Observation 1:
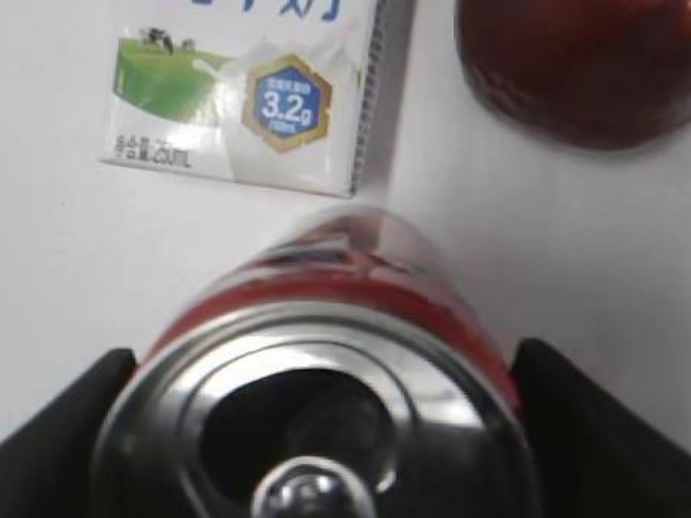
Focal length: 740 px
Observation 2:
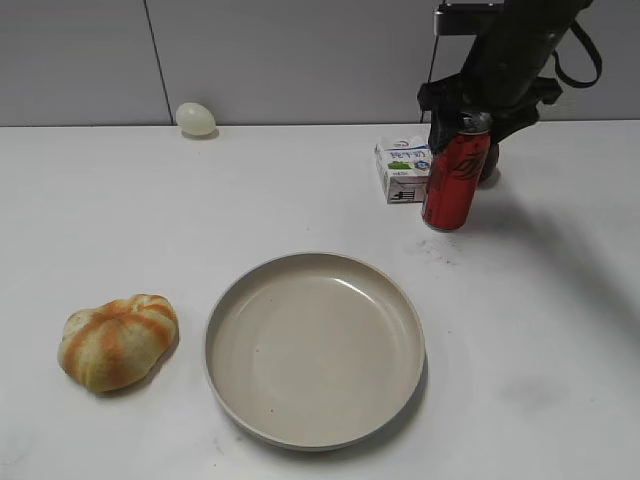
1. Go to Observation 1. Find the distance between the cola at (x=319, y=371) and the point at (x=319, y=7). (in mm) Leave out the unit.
112
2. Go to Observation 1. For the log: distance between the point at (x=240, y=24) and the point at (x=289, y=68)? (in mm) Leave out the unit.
15
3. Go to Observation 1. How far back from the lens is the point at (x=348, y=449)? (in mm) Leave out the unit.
87
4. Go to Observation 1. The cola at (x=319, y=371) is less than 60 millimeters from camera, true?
no
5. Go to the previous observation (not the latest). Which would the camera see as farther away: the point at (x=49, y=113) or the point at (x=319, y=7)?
point at (x=49, y=113)
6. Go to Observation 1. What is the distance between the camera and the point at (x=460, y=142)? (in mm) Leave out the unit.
212
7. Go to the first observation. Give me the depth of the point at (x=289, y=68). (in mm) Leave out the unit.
172
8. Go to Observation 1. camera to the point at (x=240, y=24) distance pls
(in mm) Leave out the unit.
172
